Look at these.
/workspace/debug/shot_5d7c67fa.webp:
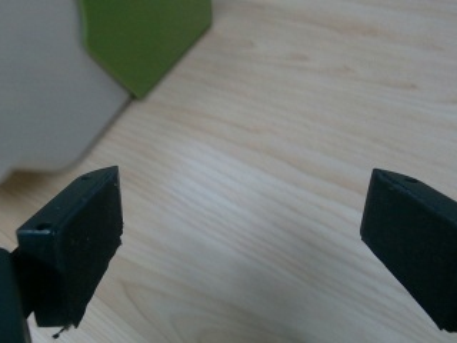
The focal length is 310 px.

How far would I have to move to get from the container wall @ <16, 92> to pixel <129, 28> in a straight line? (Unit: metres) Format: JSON {"answer_m": 0.086}
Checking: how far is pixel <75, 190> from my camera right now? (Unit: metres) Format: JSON {"answer_m": 0.075}
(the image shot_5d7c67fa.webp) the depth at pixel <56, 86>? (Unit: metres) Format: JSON {"answer_m": 0.166}
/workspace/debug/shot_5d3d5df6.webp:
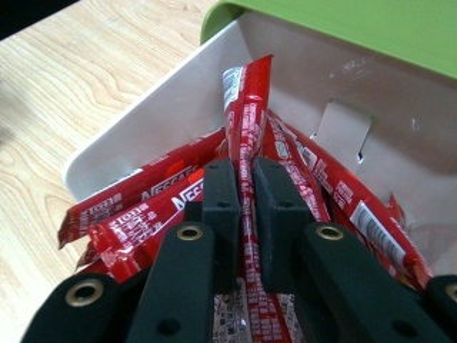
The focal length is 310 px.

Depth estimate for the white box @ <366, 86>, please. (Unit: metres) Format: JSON {"answer_m": 0.156}
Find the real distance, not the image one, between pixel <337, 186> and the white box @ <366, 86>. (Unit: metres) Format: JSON {"answer_m": 0.061}
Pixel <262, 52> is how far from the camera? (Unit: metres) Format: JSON {"answer_m": 0.173}
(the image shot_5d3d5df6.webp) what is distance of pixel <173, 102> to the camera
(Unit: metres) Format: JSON {"answer_m": 0.145}
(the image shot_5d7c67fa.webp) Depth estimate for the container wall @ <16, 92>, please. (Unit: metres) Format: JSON {"answer_m": 0.144}
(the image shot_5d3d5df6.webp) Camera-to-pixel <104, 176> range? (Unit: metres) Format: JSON {"answer_m": 0.129}
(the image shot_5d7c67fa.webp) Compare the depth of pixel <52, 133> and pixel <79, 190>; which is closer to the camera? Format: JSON {"answer": "pixel <79, 190>"}
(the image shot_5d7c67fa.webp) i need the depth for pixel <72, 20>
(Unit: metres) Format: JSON {"answer_m": 0.160}
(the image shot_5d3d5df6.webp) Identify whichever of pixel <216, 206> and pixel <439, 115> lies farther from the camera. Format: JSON {"answer": "pixel <439, 115>"}
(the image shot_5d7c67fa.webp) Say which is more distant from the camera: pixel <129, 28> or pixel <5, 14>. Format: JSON {"answer": "pixel <129, 28>"}
